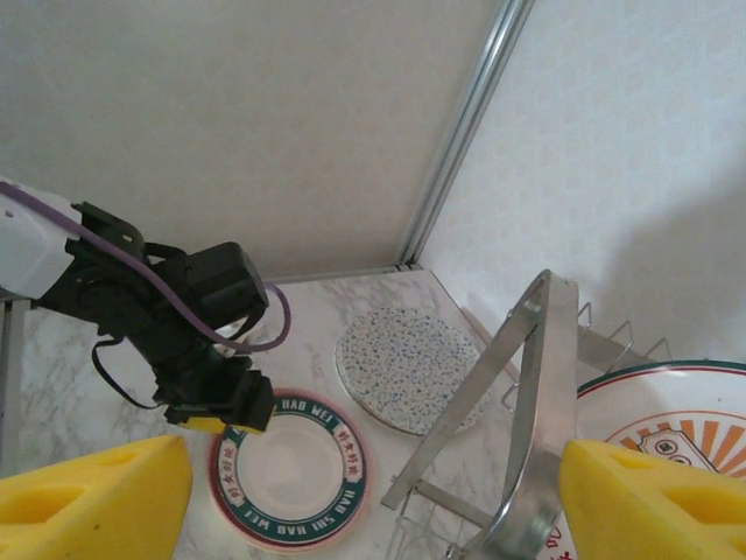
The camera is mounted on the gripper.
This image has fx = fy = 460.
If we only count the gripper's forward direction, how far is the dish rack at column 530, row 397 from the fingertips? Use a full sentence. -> The gripper's remaining advance to be level with the dish rack at column 530, row 397 is 10.6cm.
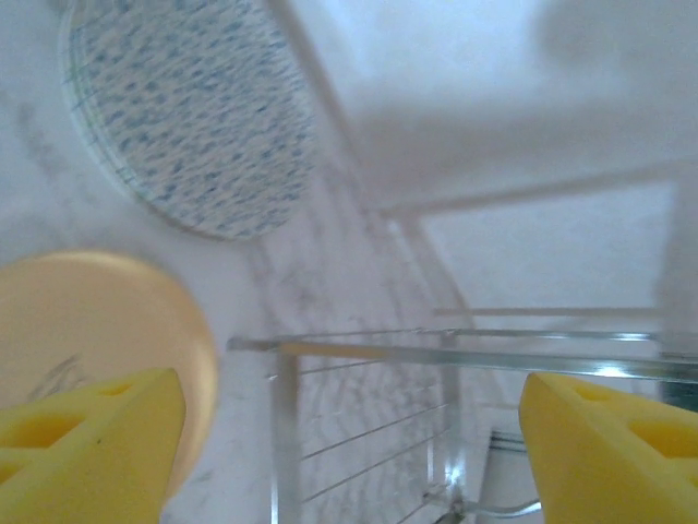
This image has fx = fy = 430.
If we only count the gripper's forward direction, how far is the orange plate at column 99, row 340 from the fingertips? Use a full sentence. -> The gripper's remaining advance to be level with the orange plate at column 99, row 340 is 16.0cm.
